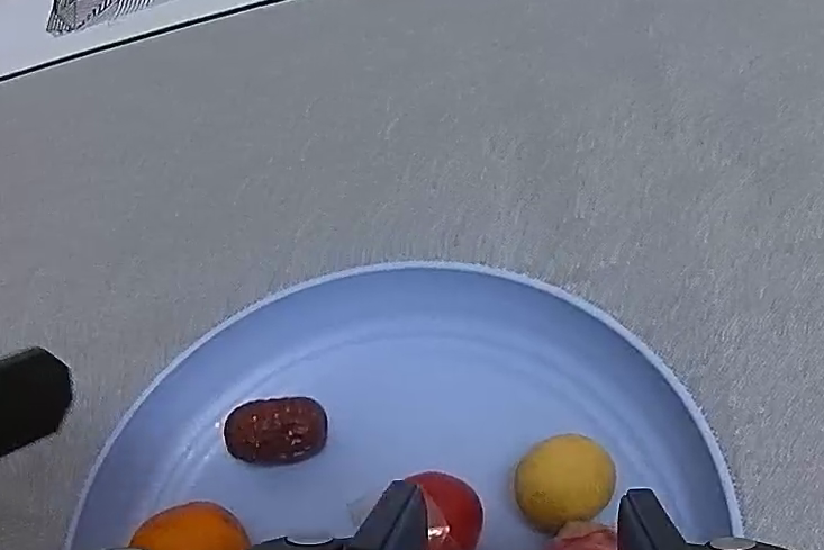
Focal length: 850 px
Question: Which side of centre, right or left, is the only one the yellow-green round fruit at (564, 480) is present in?
Answer: right

Question: Tallying items from right to left across the image, does the yellow-green round fruit at (564, 480) get tallied before the brown fruit at (278, 430)?
Answer: yes

Question: Which side of centre, right or left, is the only one the brown fruit at (278, 430) is absent from?
Answer: right

